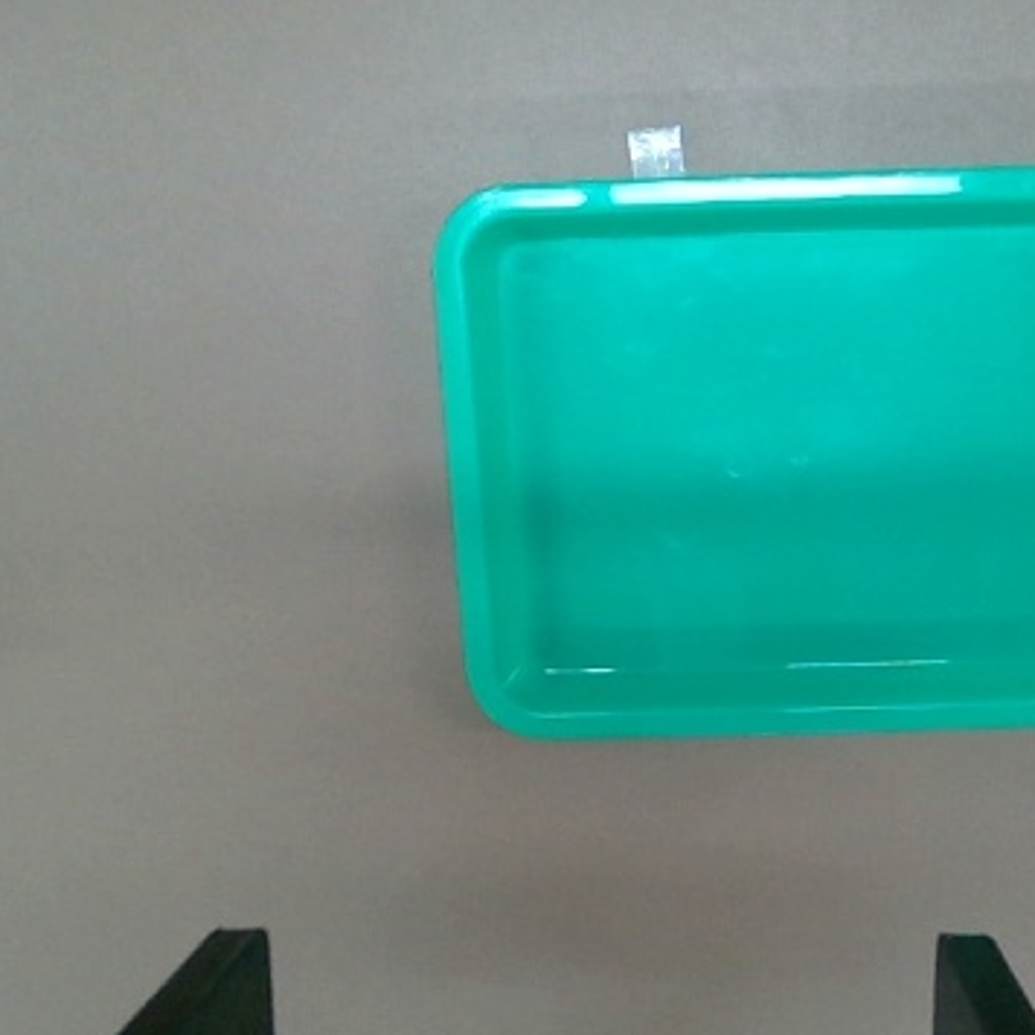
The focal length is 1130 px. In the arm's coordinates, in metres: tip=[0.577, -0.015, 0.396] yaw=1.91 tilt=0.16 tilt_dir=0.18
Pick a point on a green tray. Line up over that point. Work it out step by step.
Green tray: pixel (806, 440)
Spot straight below the gripper: (677, 458)
Gap right in the image ≈ 0.062 m
Gap up in the image ≈ 0.008 m
Image right, in the arm's axes = (cos(yaw), sin(yaw)) = (cos(1.91), sin(1.91)) = (-0.333, 0.943)
Image up, in the arm's axes = (-sin(yaw), cos(yaw)) = (-0.943, -0.333)
Move = gap right × image right + gap up × image up = 0.062 × (-0.333, 0.943) + 0.008 × (-0.943, -0.333) = (-0.028, 0.056) m
Target = tip + move = (0.577, -0.015) + (-0.028, 0.056) = (0.549, 0.041) m
Length of the move = √((-0.028)² + 0.056²) = 0.063 m
Lined up already (within 0.02 m)? 0.063 ≥ 0.02, so no
